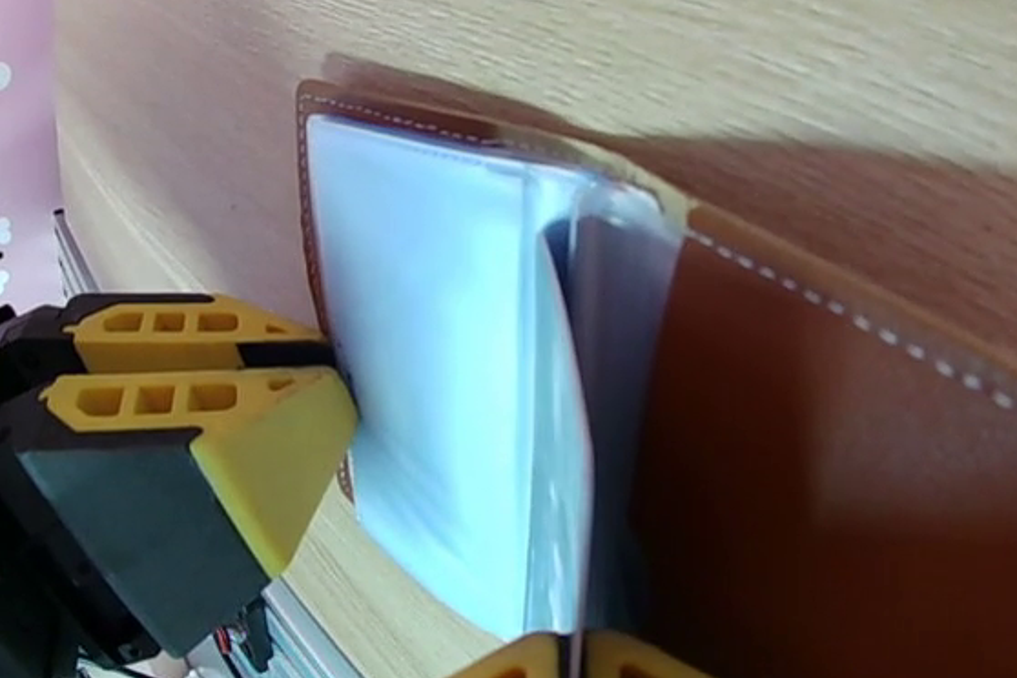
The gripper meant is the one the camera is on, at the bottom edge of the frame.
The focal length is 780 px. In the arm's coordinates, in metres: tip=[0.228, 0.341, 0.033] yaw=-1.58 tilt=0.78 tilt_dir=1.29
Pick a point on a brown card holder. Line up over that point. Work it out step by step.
Brown card holder: pixel (895, 536)
Going straight down, the gripper lands at: (686, 588)
Gap right in the picture ~ 0.029 m
Gap up in the picture ~ 0.021 m
Picture right, in the arm's axes = (cos(yaw), sin(yaw)) = (cos(-1.58), sin(-1.58)) = (-0.009, -1.000)
Picture up, in the arm's axes = (-sin(yaw), cos(yaw)) = (1.000, -0.009)
Move = gap right * picture right + gap up * picture up = 0.029 * (-0.009, -1.000) + 0.021 * (1.000, -0.009) = (0.021, -0.029) m
New position = tip + move = (0.228, 0.341) + (0.021, -0.029) = (0.249, 0.312) m
Distance to move = sqrt(0.021**2 + (-0.029)**2) = 0.036 m
Lined up before moving (within 0.02 m)? 0.036 >= 0.02, so no
